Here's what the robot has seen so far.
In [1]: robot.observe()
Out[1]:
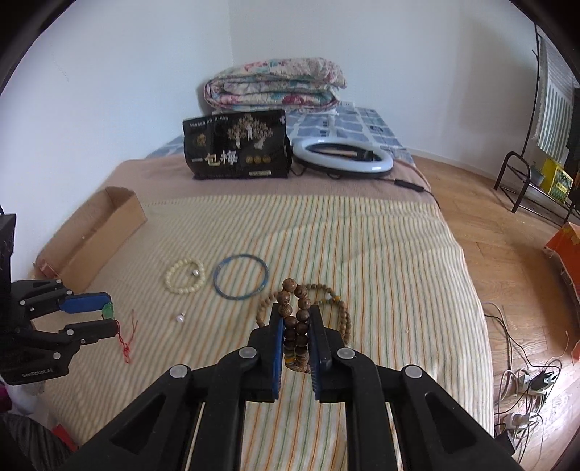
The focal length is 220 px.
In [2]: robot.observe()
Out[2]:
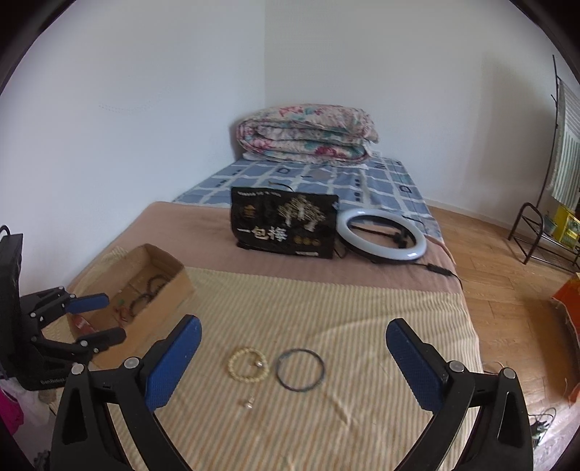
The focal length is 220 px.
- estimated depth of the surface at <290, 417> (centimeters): 23.8
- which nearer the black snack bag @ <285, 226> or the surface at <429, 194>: black snack bag @ <285, 226>
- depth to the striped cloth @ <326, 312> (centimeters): 37.8
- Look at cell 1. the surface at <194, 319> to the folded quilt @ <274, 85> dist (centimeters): 114.7
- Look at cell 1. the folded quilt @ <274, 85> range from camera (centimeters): 90.9
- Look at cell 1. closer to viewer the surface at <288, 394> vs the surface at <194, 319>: surface at <288, 394>
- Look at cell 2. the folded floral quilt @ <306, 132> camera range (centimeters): 103.8
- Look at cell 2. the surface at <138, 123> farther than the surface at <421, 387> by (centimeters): 46.8
